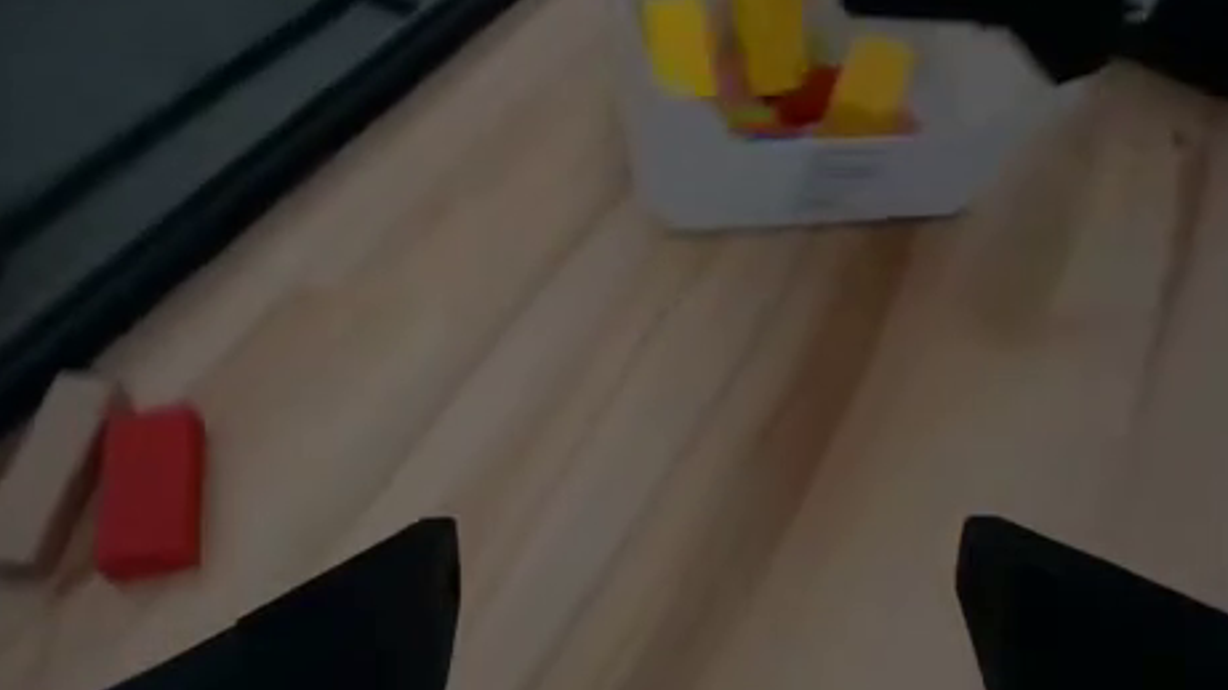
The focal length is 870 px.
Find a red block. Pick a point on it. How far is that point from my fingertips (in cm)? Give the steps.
Where the fingertips would meet: at (717, 564), depth ≈ 11.0 cm
Red block: at (147, 491), depth ≈ 30.3 cm
Ahead = object depth - fingertip depth = 30.3 - 11.0 = 19.3 cm
Right of the fingertips ≈ -18.3 cm
Down from the fingertips ≈ 0.8 cm
Distance = √(ahead² + right² + down²) = √(19.3² + (-18.3)² + 0.8²) = 26.6 cm
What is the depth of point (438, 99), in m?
0.46
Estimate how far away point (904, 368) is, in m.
0.39
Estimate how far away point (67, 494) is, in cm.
30.4
